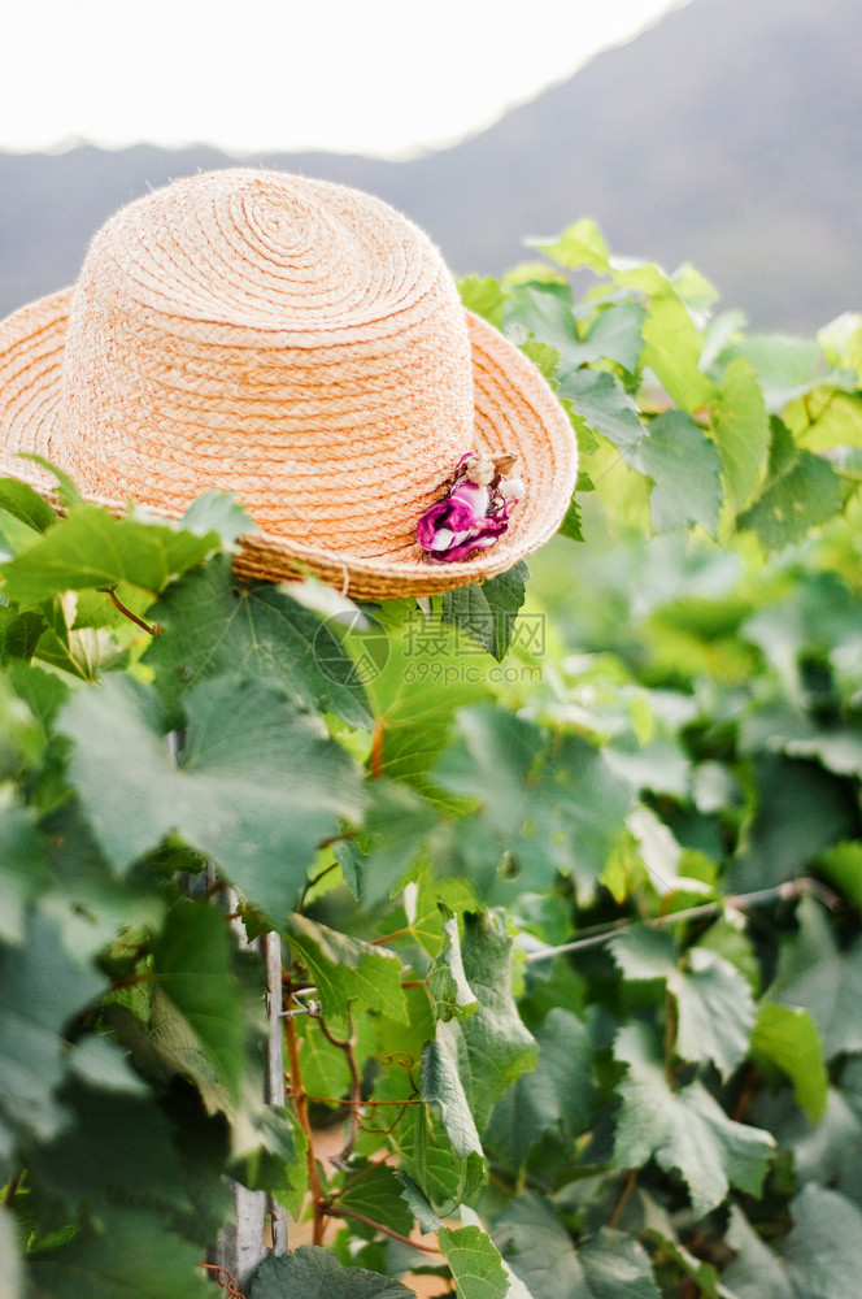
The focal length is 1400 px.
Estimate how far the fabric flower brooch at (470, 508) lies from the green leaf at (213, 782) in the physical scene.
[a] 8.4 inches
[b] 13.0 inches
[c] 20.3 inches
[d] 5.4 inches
a
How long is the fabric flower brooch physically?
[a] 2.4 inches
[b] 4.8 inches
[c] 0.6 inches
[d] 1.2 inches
a
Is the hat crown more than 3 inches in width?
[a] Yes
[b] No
a
